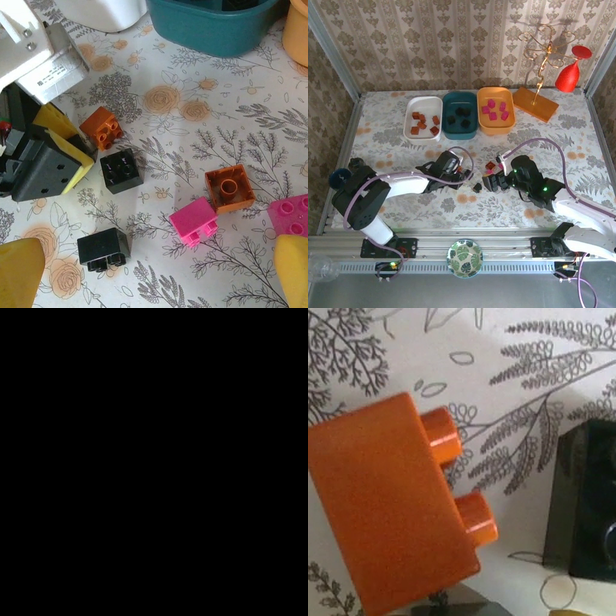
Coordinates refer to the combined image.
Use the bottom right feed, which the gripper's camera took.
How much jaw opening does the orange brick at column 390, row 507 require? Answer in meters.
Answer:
0.019 m
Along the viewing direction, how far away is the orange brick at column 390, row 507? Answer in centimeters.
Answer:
7.3 cm
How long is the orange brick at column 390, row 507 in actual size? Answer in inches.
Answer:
1.2 in
